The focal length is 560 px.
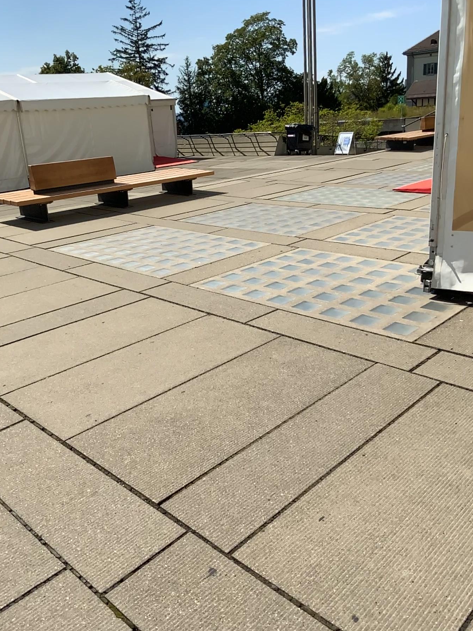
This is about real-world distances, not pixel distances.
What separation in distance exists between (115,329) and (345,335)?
1.70 meters

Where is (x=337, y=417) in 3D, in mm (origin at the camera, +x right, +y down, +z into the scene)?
(515, 520, 2885)

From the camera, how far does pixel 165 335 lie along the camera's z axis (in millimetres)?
4079

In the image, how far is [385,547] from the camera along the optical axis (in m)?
2.03

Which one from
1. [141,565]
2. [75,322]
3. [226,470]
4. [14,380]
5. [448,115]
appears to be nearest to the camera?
[141,565]

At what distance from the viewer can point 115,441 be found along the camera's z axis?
277 centimetres

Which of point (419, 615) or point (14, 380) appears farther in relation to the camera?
point (14, 380)

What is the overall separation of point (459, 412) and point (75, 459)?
191 cm

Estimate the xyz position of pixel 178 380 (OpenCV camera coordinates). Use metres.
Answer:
(-0.35, 0.39, 3.38)

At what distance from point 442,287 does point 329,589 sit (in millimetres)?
2987

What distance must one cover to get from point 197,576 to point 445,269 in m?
3.14

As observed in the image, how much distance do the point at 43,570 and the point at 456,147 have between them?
3.61 metres

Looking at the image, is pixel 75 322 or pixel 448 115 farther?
pixel 75 322

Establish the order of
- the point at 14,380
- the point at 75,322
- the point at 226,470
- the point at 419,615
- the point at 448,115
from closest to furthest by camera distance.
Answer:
the point at 419,615
the point at 226,470
the point at 14,380
the point at 448,115
the point at 75,322

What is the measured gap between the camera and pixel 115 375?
349cm

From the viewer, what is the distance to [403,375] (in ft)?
10.8

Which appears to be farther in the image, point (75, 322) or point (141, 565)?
point (75, 322)

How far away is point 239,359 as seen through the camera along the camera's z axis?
11.9 feet

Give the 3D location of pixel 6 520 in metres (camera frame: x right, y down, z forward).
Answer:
(-0.92, 0.82, 2.26)

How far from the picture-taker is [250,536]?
2105mm

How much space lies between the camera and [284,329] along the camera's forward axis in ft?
13.6

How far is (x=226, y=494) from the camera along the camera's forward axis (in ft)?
7.71

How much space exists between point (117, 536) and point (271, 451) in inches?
31.5
